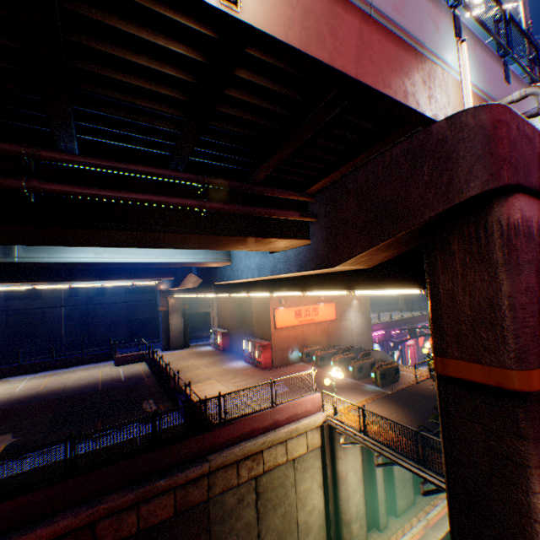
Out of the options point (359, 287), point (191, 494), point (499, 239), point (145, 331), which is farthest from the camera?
point (145, 331)

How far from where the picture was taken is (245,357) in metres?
23.8

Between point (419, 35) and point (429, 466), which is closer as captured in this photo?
point (419, 35)

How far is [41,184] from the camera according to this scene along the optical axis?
421cm

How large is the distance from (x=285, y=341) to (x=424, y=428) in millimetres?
12043

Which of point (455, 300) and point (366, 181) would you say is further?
point (366, 181)

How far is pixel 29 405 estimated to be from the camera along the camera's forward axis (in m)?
16.8

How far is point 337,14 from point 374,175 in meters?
2.85

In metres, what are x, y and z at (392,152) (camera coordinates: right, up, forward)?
(2.42, 2.32, 5.32)

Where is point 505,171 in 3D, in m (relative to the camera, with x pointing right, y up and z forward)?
(3.59, 1.50, 4.11)

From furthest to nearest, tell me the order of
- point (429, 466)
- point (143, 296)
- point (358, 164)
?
point (143, 296)
point (429, 466)
point (358, 164)

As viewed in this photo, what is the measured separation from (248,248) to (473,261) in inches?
218

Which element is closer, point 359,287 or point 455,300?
point 455,300

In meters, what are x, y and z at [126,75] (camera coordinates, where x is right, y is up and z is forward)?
(-1.94, 2.62, 3.63)

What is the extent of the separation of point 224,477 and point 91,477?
15.2 feet

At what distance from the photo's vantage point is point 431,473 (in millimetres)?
9055

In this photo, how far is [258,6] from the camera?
9.43ft

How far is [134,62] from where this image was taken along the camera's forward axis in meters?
3.38

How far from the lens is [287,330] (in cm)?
2253

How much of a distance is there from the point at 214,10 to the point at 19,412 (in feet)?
72.8

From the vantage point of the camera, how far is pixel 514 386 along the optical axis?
13.9 ft

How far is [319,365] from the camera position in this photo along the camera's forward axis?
2098 cm

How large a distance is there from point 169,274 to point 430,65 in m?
20.2
